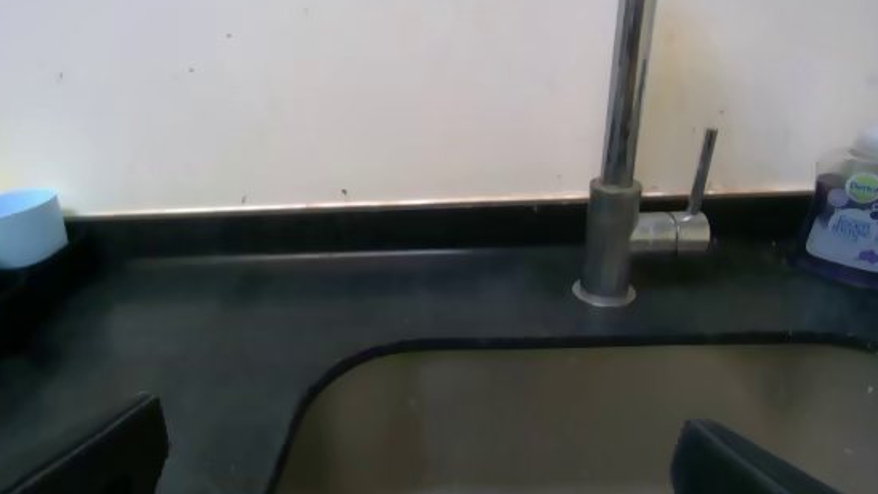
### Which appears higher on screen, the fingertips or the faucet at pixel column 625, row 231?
the faucet at pixel column 625, row 231

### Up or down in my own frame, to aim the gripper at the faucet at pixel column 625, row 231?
down

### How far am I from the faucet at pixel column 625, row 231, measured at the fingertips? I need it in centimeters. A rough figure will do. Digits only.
32

